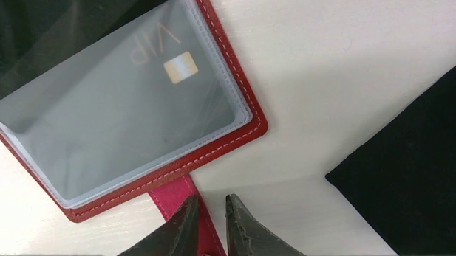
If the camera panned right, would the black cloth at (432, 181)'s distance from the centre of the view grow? no
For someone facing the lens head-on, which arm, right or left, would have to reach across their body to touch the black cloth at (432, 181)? right
